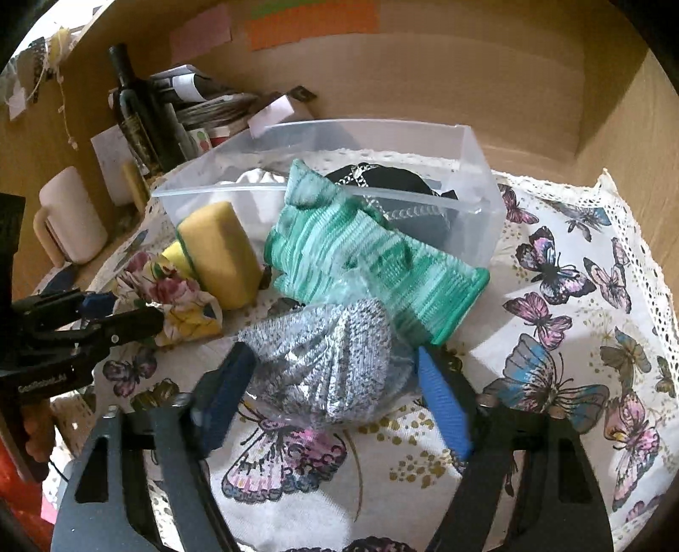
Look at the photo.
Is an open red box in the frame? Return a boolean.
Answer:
False
